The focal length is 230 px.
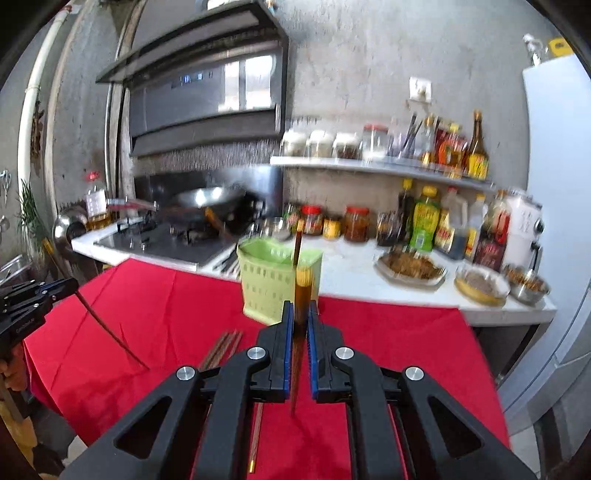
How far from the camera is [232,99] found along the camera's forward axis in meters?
0.725

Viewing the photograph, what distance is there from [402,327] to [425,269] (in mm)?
249

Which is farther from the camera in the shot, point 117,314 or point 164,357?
point 117,314

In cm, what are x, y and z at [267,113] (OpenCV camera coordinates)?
(-11.6, -52.9, 74.7)

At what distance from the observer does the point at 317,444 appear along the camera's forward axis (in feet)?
0.659

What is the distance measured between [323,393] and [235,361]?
0.032 meters

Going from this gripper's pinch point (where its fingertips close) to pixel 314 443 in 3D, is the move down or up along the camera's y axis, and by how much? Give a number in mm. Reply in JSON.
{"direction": "down", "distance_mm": 194}

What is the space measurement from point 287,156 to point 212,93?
45.3 cm

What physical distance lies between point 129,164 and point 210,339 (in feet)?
4.212

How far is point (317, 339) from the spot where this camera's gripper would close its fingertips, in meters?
0.040

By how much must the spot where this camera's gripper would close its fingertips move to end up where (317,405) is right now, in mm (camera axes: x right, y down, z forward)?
(25, 170, 126)

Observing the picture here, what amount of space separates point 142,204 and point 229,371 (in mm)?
731

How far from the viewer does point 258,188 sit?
904 millimetres

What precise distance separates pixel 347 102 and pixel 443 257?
0.670 m

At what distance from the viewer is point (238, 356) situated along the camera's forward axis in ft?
0.245

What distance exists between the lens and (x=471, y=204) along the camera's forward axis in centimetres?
65.7

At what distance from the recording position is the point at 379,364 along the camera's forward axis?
31.7 cm

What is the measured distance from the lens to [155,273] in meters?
0.558

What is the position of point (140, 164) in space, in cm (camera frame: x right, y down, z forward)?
(-90.5, -50.3, 100.1)

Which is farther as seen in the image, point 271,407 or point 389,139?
point 389,139

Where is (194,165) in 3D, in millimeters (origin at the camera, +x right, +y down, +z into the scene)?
(-485, -406, 932)

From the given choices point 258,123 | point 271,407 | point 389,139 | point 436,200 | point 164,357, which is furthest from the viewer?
point 258,123

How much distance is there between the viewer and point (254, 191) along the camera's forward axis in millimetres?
912

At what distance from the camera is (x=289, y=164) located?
712 millimetres

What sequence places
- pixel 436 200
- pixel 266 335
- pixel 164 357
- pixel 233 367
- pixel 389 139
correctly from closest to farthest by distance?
pixel 233 367
pixel 266 335
pixel 164 357
pixel 389 139
pixel 436 200

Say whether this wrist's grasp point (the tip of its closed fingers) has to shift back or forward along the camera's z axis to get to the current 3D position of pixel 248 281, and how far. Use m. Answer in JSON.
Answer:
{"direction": "forward", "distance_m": 0.272}
